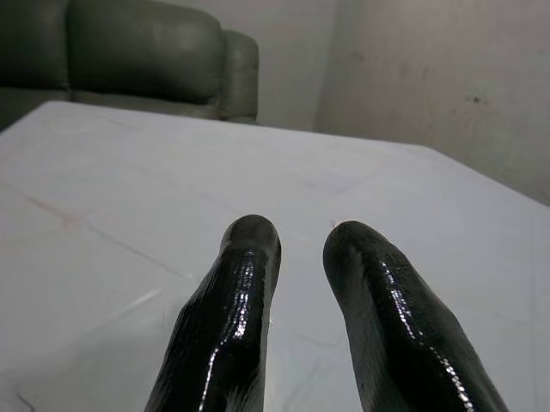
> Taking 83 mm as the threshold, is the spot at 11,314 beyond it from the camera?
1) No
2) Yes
2
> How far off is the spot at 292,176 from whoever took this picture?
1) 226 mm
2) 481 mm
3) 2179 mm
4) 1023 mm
2
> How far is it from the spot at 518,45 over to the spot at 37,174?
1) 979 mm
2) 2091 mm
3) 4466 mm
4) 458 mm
1
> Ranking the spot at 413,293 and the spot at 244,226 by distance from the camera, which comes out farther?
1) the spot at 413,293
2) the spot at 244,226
2
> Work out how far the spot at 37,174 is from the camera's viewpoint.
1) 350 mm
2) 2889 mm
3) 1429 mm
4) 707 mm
1
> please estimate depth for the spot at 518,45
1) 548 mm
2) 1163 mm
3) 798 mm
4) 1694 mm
3
